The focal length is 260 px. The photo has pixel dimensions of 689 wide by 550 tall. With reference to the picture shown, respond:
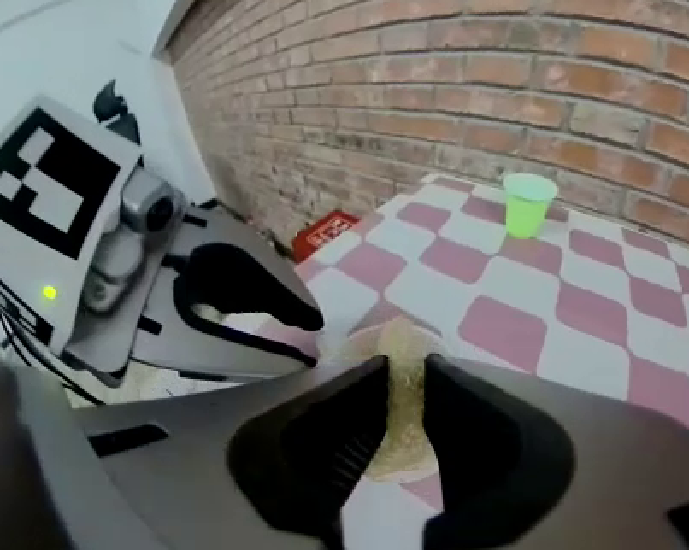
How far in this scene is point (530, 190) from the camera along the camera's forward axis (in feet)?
0.916

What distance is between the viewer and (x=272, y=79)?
744mm

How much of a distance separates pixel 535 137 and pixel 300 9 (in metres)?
0.684

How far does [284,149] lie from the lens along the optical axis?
95.1 cm

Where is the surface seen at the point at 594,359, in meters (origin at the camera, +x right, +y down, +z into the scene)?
(0.235, 0.096, 0.181)

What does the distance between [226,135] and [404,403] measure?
5.486 ft

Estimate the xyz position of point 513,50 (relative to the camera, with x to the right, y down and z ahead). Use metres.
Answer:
(0.247, -0.344, 0.249)

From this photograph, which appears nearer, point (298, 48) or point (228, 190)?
point (298, 48)

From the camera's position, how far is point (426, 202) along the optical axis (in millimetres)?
430

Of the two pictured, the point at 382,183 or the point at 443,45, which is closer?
the point at 443,45

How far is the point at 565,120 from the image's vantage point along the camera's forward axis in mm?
261

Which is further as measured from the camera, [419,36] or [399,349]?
[419,36]

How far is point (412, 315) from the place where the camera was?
27.9 cm

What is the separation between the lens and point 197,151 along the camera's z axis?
2103 mm

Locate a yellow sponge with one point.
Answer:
(404, 426)

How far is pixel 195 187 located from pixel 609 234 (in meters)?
2.823

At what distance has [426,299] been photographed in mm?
287

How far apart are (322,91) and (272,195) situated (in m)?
0.762
